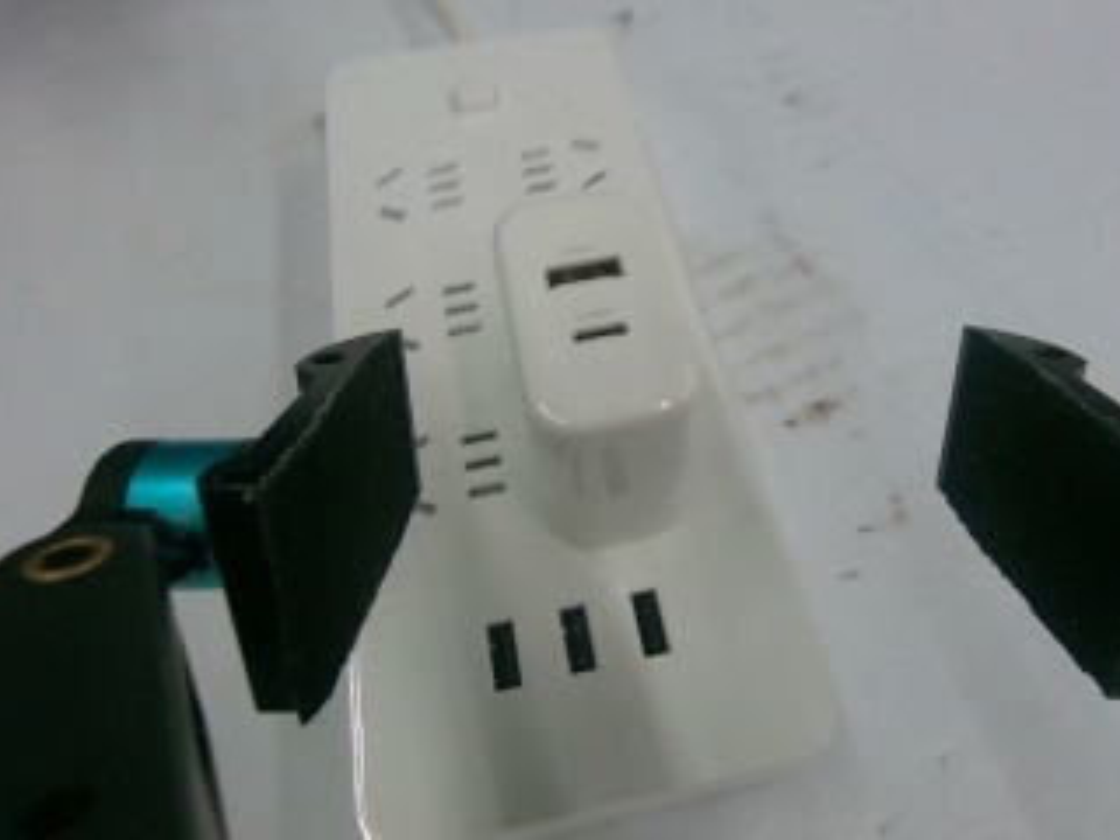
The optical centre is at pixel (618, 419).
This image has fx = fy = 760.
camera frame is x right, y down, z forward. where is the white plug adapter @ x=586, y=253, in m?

(-0.005, -0.027, 0.126)

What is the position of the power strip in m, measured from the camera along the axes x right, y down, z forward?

(-0.005, 0.049, 0.139)

